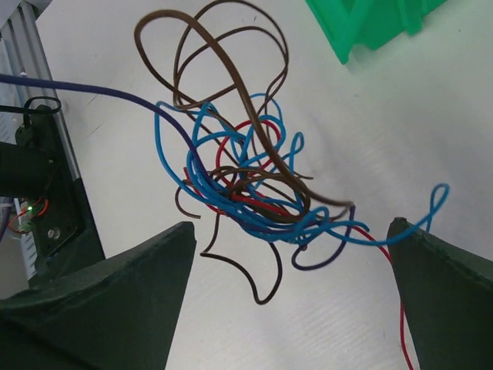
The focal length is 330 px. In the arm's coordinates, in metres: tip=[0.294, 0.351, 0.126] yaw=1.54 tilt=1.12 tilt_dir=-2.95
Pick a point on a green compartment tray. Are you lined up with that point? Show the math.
Green compartment tray: pixel (364, 22)
Going straight down, the gripper lands at: (350, 233)
Error right in the image ≈ 0.027 m
Error up in the image ≈ 0.134 m
Image right, in the arm's axes = (cos(yaw), sin(yaw)) = (cos(1.54), sin(1.54)) = (0.031, 1.000)
Image up, in the arm's axes = (-sin(yaw), cos(yaw)) = (-1.000, 0.031)
Move = error right × image right + error up × image up = 0.027 × (0.031, 1.000) + 0.134 × (-1.000, 0.031) = (-0.133, 0.031) m
Goal = tip + move = (0.294, 0.351) + (-0.133, 0.031) = (0.161, 0.382) m
Length of the move = √((-0.133)² + 0.031²) = 0.137 m
Lined up (within 0.02 m)? 0.137 ≥ 0.02, so no
